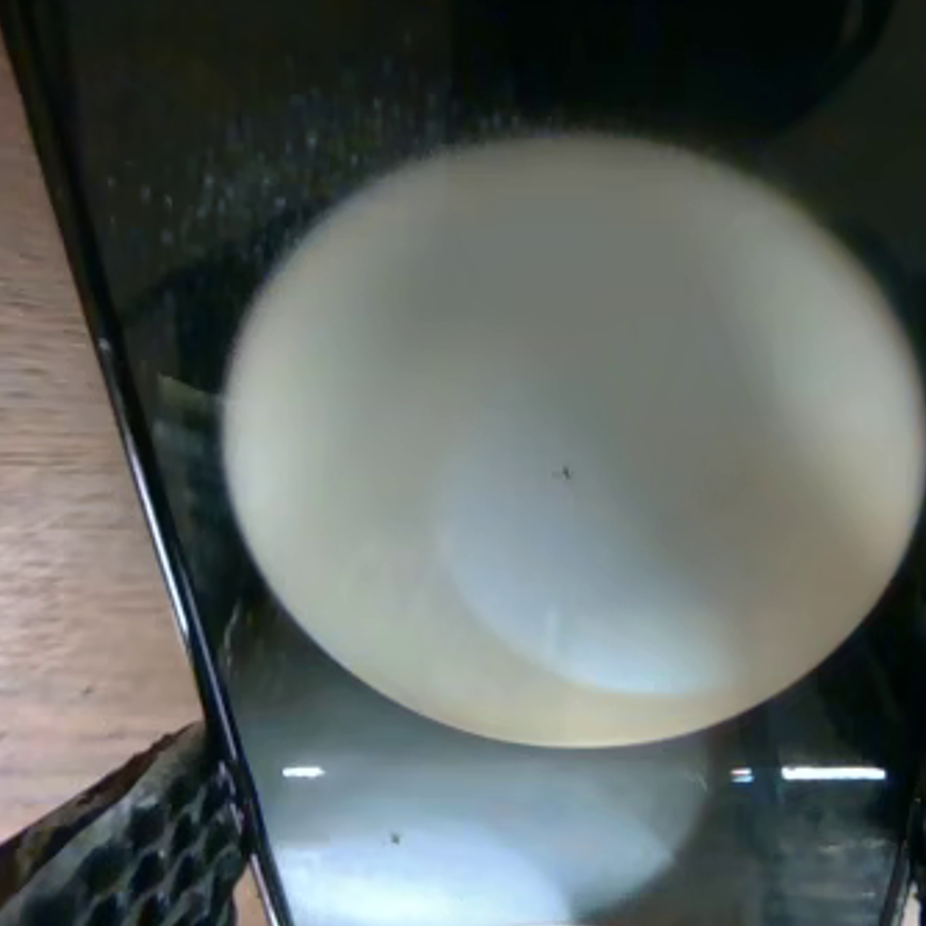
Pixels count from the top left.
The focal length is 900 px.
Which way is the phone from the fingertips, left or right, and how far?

Left: 2.4 cm.

